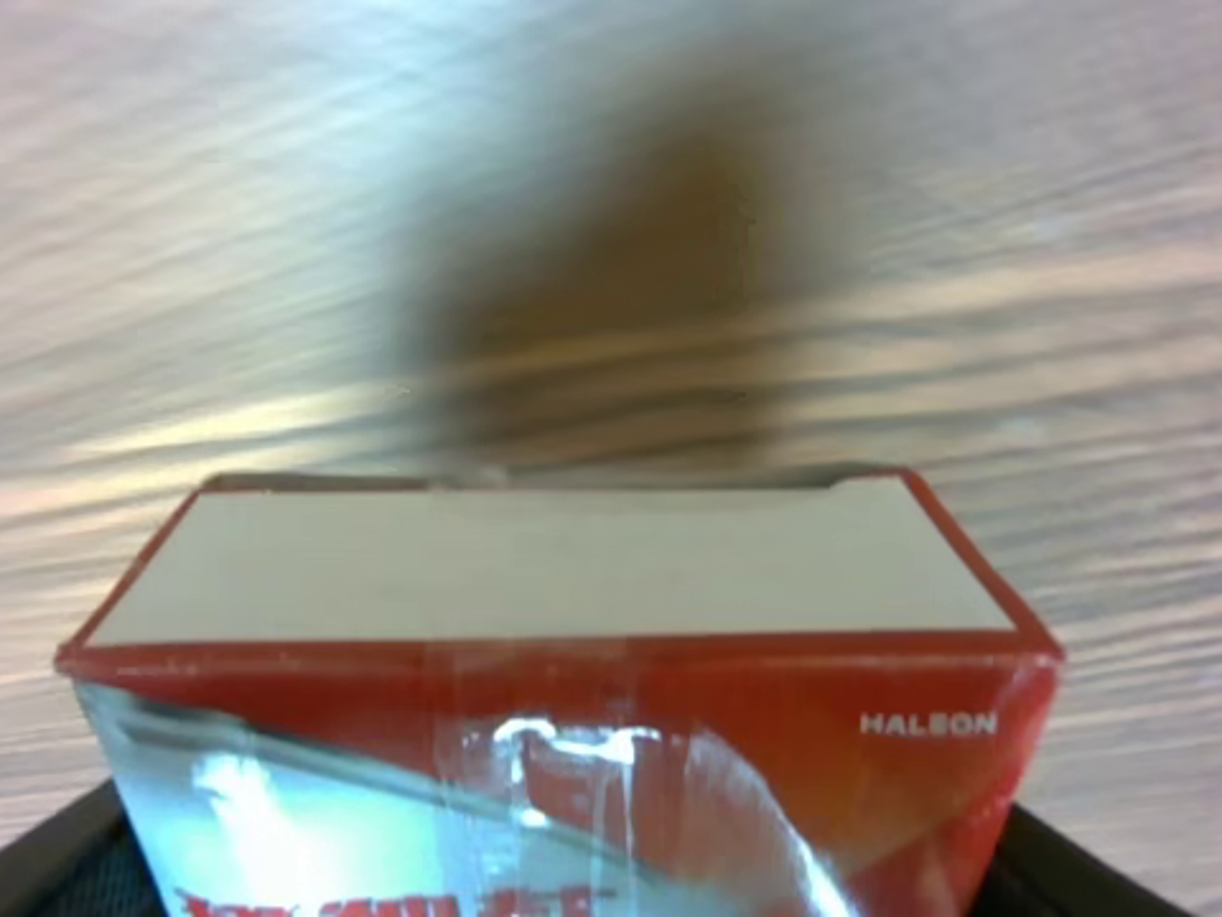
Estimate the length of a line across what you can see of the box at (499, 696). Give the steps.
Actual span ≈ 6.7 cm
Edge pixels: (83, 702), (1053, 690)
Apparent span = √((1053 - 83)² + (702 - 690)²) = 970 px
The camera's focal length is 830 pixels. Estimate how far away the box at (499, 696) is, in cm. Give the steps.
Distance from the camera = focal length × actual span / apparent span = 830 × 6.7 / 970 = 5.7 cm
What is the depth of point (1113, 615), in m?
0.154
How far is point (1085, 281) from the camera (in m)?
0.127
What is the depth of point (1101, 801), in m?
0.175
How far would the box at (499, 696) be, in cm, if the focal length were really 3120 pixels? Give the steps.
Distance from the camera = focal length × actual span / apparent span = 3120 × 6.7 / 970 = 21.6 cm
